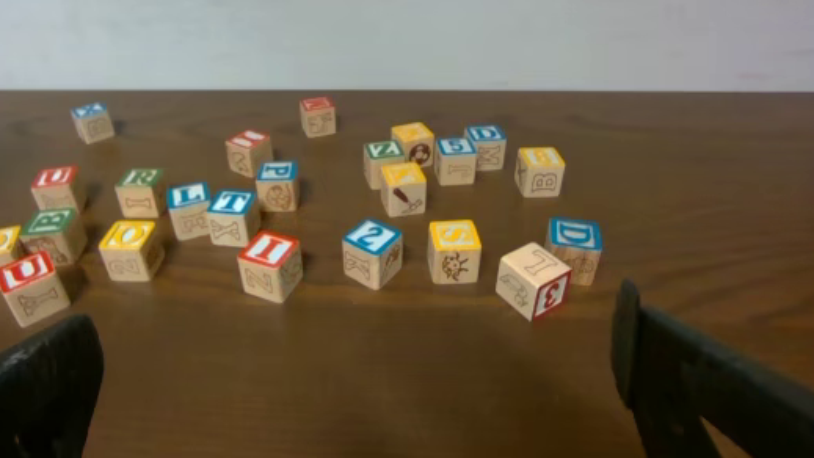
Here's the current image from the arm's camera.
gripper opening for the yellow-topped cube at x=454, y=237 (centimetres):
3.3
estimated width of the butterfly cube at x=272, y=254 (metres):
0.045
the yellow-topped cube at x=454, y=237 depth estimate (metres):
0.328
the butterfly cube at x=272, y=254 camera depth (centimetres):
32.1
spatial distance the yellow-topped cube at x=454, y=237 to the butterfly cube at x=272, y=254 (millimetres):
117
